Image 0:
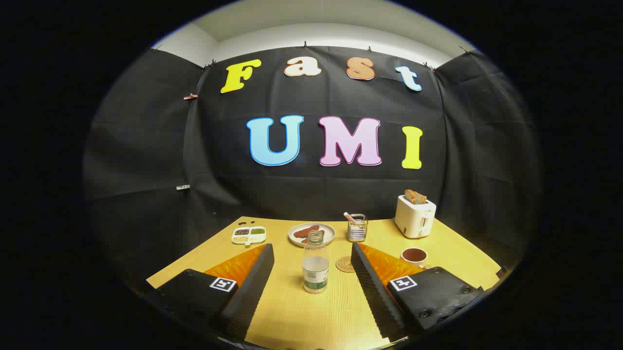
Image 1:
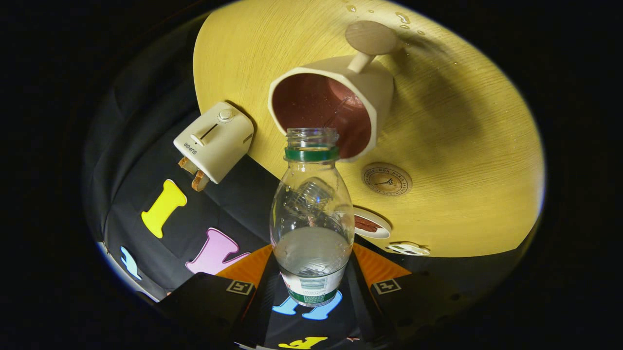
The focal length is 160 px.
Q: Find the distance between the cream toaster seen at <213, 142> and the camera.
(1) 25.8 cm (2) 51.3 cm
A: 1
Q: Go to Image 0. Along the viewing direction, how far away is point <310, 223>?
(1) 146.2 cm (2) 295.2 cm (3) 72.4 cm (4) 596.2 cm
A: 3
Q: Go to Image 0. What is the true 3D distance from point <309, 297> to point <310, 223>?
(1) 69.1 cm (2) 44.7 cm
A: 2
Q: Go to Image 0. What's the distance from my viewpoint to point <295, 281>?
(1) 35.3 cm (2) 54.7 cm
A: 1
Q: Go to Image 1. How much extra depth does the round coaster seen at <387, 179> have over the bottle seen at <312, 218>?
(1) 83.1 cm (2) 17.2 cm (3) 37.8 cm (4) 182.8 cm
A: 2
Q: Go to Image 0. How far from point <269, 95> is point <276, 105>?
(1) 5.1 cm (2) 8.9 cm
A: 2
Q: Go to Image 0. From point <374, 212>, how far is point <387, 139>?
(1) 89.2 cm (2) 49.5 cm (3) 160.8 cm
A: 2
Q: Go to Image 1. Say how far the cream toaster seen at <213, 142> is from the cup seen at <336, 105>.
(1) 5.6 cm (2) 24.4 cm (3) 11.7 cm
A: 2
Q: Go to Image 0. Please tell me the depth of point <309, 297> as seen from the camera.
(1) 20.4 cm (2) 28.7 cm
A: 2
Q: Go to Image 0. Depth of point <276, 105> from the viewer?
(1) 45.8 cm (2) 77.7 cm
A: 2
